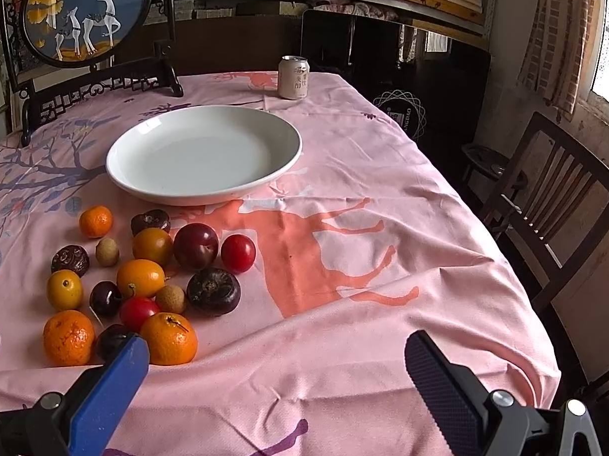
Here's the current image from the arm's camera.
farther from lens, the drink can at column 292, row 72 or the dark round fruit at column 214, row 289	drink can
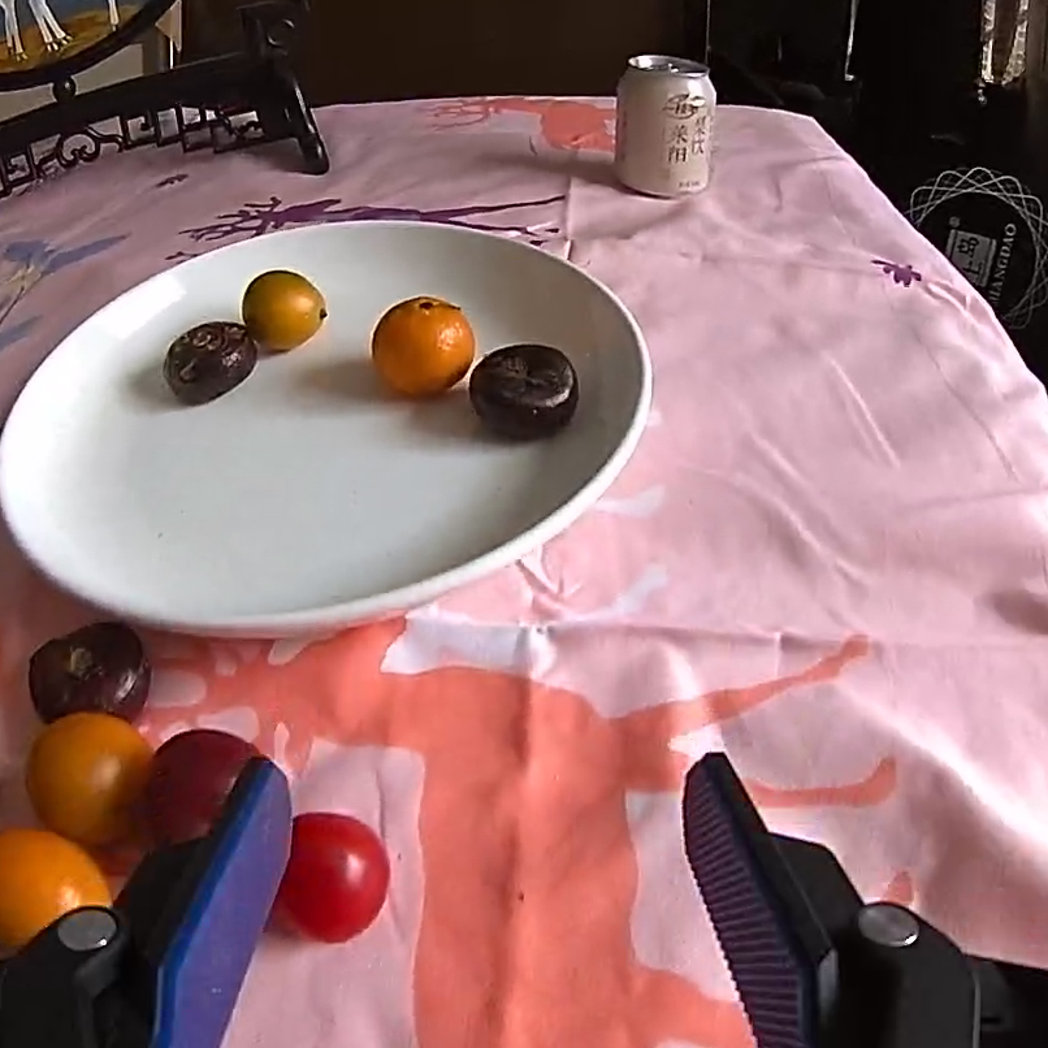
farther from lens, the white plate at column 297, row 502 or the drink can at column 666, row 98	drink can
